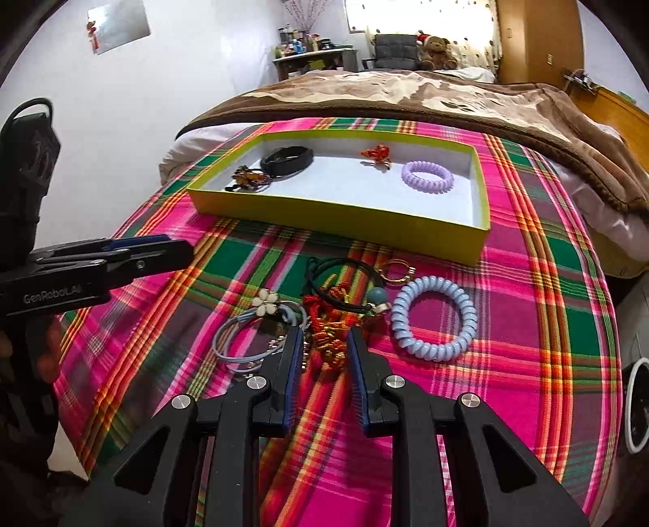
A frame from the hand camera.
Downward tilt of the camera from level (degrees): 48
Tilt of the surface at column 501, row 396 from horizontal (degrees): 0
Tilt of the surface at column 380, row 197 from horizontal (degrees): 1
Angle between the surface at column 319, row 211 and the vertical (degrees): 7
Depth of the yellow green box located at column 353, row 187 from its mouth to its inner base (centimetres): 3
